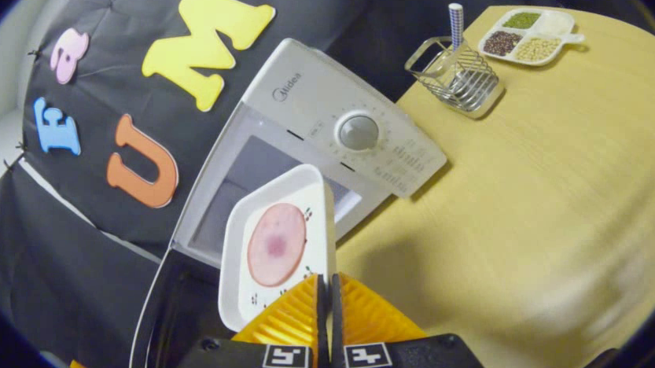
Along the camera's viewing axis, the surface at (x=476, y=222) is 0.212 meters out.
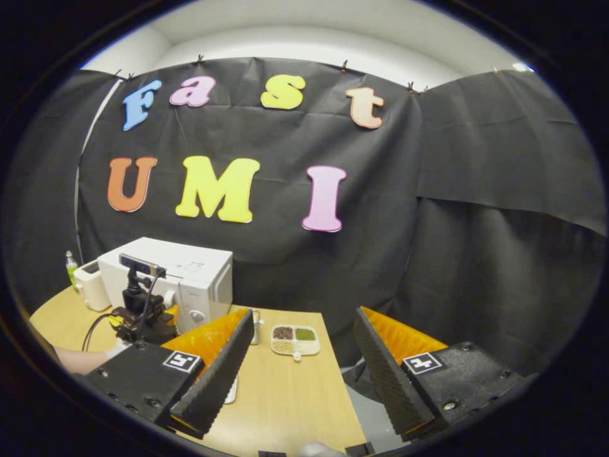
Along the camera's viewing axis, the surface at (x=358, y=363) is 1.051 meters out.
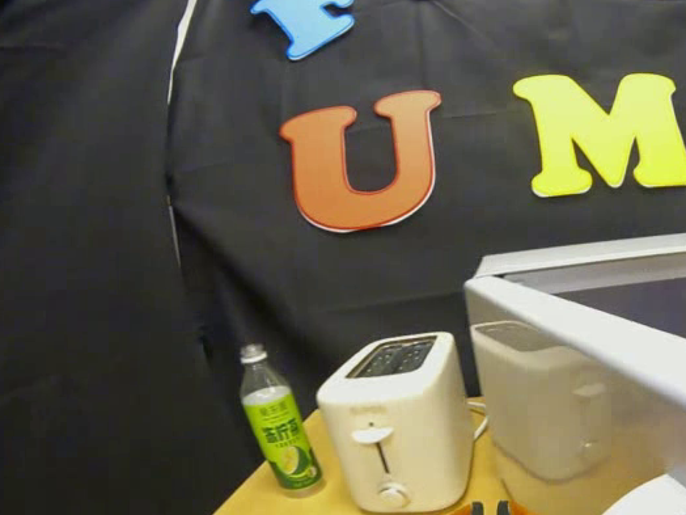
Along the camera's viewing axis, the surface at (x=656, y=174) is 0.608 meters out.
